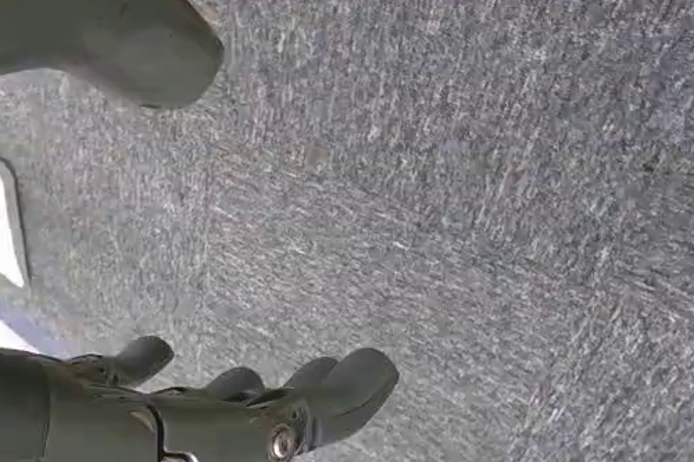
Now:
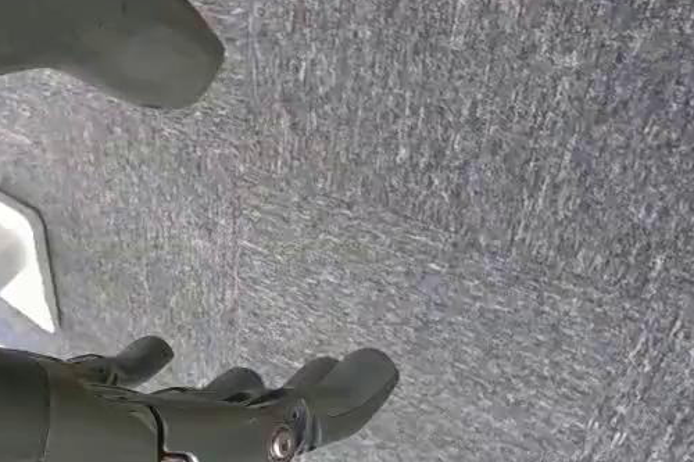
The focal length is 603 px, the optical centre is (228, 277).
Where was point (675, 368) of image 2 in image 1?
[611, 352]
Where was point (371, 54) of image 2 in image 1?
[349, 32]
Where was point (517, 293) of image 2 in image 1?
[473, 274]
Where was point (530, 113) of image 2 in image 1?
[498, 102]
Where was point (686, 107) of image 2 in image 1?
[641, 108]
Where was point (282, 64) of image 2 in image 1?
[261, 34]
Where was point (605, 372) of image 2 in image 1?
[549, 353]
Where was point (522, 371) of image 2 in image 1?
[473, 348]
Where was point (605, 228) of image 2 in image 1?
[559, 218]
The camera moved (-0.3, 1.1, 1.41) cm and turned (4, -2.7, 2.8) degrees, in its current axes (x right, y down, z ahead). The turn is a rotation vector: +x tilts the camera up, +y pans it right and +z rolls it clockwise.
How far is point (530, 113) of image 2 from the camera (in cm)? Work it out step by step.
Match in image 1: (498, 102)
Lens distortion: small
Corrected for the turn = (498, 102) rotated by (-4, 2.7, -2.8) degrees = (519, 130)
Disparity in y = 130 − 113 = 17 px
Pixels from centre = 130 − 277 = -147 px
Depth = (focal length × move down − pixels from centre × move ahead) / disparity = (603 × 1.1 − (-147) × 1.41) / 17 = (663.3 − (-207.27)) / 17 = 870.57 / 17 = 51.2 cm
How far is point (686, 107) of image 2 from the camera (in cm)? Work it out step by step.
Match in image 1: (641, 108)
Lens distortion: small
Corrected for the turn = (641, 108) rotated by (-4, 2.7, -2.8) degrees = (668, 127)
Disparity in y = 127 − 107 = 20 px
Pixels from centre = 127 − 277 = -150 px
Depth = (focal length × move down − pixels from centre × move ahead) / disparity = (603 × 1.1 − (-150) × 1.41) / 20 = (663.3 − (-211.5)) / 20 = 874.8 / 20 = 43.7 cm
